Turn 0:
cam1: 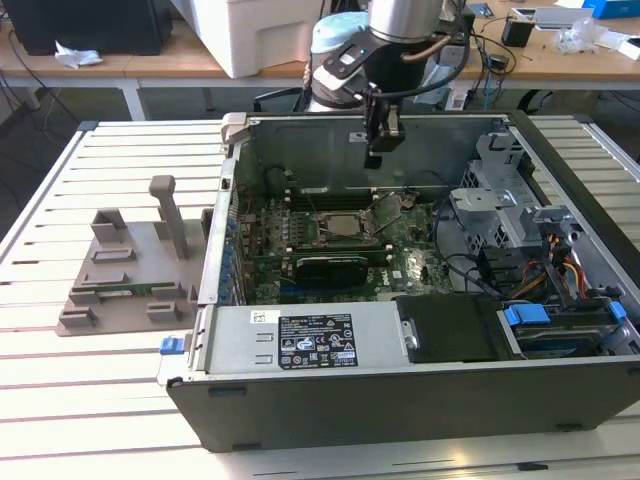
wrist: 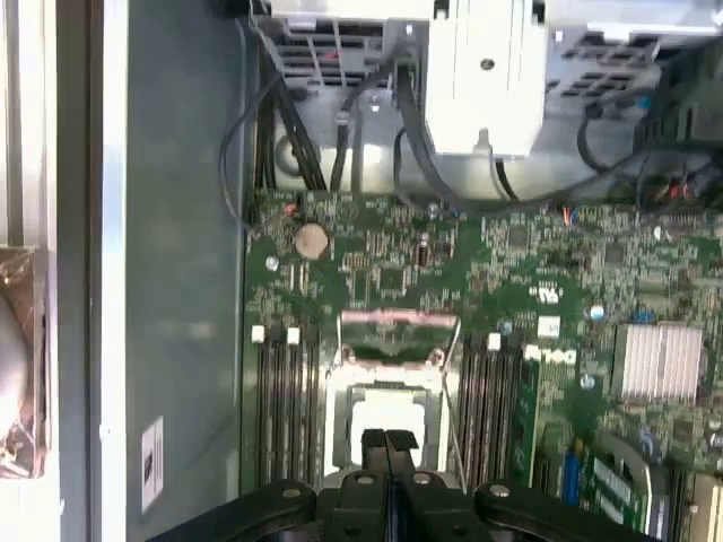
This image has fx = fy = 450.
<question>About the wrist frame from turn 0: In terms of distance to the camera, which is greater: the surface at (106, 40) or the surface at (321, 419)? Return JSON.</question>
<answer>{"result": "surface at (321, 419)"}</answer>
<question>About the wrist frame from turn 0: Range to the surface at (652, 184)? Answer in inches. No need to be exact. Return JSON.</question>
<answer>{"result_in": 10}</answer>
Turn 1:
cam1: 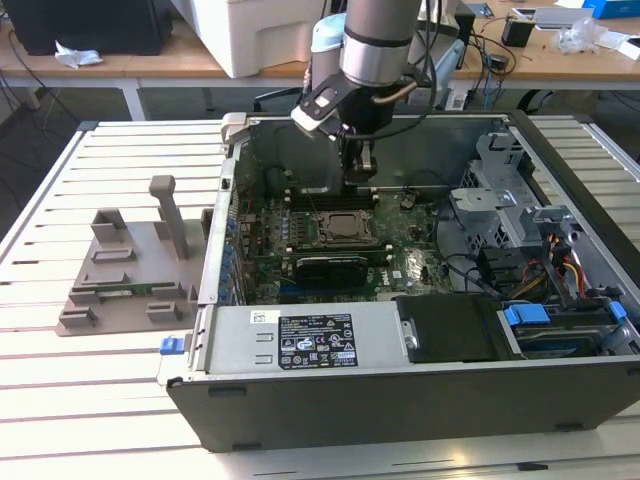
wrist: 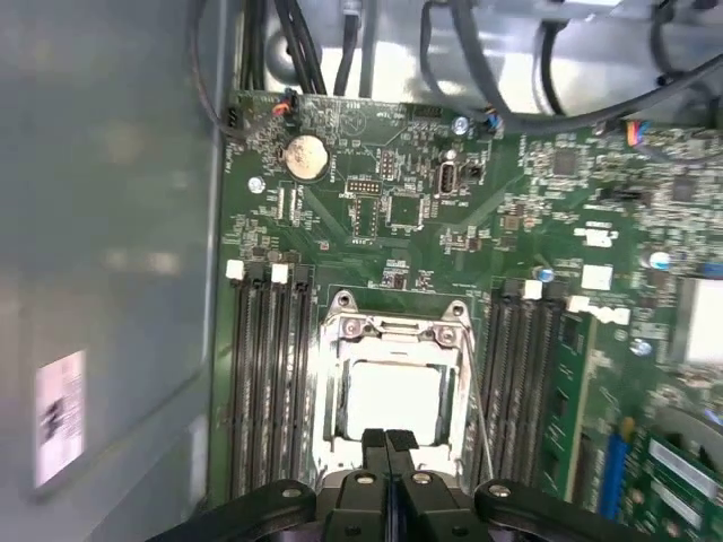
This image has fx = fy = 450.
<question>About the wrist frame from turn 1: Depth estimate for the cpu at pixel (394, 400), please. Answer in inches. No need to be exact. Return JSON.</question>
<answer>{"result_in": 9}</answer>
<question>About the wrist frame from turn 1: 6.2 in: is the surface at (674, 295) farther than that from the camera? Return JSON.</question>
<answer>{"result": true}</answer>
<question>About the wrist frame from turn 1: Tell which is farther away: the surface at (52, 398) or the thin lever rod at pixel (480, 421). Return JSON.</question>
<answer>{"result": "thin lever rod at pixel (480, 421)"}</answer>
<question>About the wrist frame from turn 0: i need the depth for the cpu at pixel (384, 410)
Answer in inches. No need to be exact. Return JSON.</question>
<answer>{"result_in": 11}</answer>
